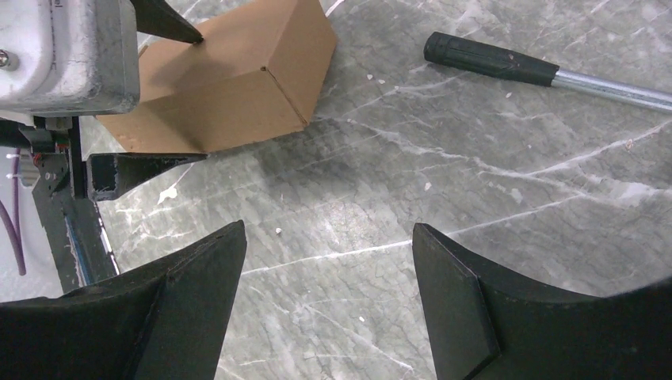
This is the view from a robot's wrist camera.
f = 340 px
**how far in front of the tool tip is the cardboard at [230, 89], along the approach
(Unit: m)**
around 0.103 m

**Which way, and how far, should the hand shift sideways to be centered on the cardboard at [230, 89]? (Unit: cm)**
6.5 cm left

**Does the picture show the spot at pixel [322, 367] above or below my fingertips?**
below

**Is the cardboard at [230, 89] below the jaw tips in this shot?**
no

